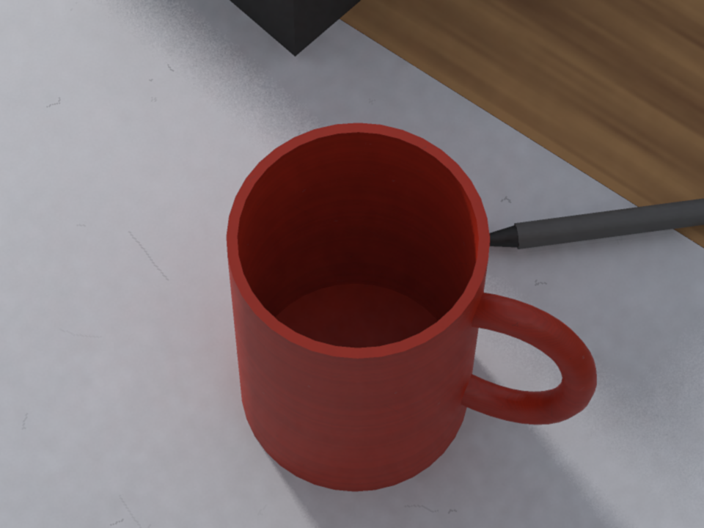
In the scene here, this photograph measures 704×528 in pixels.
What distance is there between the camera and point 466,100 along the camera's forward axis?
73.2 cm

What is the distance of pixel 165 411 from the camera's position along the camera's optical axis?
68.3 cm

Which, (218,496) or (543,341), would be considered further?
(218,496)

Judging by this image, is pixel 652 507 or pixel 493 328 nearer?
pixel 493 328

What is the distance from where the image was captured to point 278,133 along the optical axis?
72.6 centimetres

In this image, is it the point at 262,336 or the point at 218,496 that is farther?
the point at 218,496

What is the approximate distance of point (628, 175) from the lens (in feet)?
2.36

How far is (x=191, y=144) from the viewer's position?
0.72 m

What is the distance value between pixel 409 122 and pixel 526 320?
0.477ft

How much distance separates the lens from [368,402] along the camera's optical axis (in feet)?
2.00

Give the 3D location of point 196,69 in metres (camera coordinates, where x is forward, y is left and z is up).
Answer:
(0.737, 0.052, 0.065)

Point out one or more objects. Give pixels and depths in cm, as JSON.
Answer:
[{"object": "mug", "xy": [375, 279], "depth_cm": 69.4}]

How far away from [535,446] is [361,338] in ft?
0.21

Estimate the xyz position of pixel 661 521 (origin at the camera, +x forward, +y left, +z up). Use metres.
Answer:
(0.668, -0.094, -0.078)

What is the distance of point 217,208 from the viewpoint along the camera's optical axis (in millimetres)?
714

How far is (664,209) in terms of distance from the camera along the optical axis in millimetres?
705

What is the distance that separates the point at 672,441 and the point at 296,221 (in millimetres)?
137

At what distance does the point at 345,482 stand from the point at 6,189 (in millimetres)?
151
